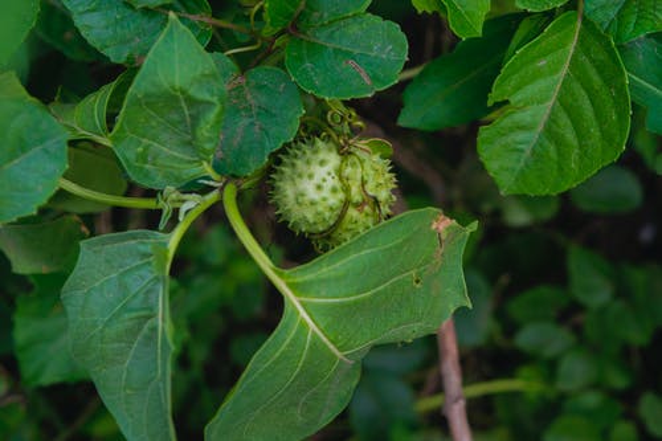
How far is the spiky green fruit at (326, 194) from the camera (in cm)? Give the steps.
Opposite edges: (269, 194), (394, 194)
Physical size ≈ 4.1 cm
Apparent size = 394 − 269 = 125 px
Focal length ≈ 1670 px
Depth = focal length × physical size / apparent size = 1670 × 4.1 / 125 = 54.8 cm
